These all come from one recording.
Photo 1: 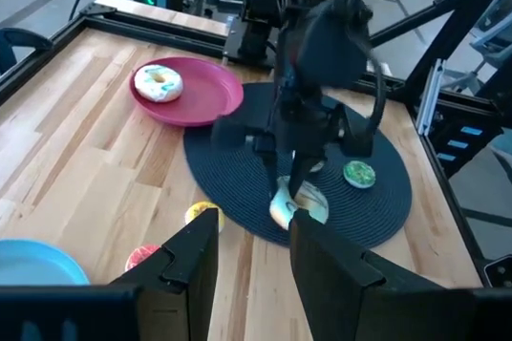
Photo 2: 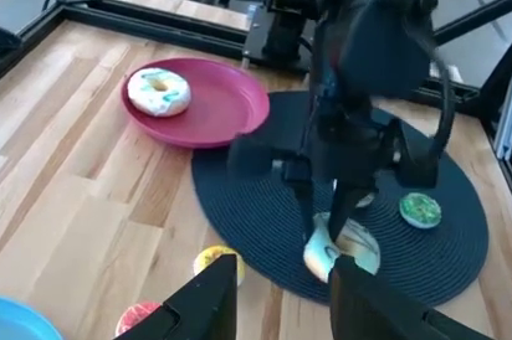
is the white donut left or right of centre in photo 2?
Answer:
Left.
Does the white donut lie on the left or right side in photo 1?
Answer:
Left.
